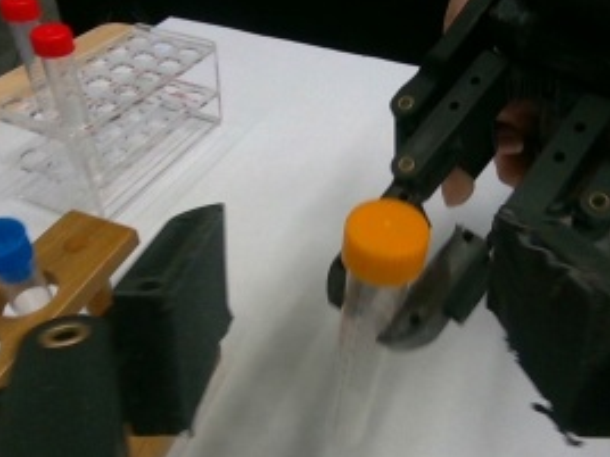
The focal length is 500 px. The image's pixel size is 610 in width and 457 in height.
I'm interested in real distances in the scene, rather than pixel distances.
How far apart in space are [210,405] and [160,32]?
296 millimetres

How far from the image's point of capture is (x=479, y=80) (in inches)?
6.26

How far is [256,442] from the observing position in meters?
0.235

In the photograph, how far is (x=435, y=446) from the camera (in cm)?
23.4

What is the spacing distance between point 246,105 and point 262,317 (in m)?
0.242

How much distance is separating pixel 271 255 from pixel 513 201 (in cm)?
20.5

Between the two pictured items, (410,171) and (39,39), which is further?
(39,39)

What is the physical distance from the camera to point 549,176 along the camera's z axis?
13.5cm

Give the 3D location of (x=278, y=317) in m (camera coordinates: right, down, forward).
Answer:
(-0.015, 0.052, 0.288)

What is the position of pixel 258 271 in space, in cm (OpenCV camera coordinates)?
(-2.9, 2.7, 31.3)

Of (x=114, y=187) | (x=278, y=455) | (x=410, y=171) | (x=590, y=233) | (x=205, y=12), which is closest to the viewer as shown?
(x=590, y=233)

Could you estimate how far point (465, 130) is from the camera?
0.162 metres

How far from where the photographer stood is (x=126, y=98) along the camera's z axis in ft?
1.071

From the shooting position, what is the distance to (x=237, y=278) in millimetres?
309

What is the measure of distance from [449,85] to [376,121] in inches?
11.29

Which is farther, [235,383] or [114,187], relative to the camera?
[114,187]

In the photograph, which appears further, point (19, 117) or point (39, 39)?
point (19, 117)

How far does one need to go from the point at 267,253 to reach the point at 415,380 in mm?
123

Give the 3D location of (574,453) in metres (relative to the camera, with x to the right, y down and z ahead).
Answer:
(0.129, 0.108, 0.233)

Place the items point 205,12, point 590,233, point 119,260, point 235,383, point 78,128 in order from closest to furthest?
point 590,233 → point 119,260 → point 235,383 → point 78,128 → point 205,12

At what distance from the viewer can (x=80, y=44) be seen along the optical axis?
596mm

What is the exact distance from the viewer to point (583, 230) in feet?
0.431
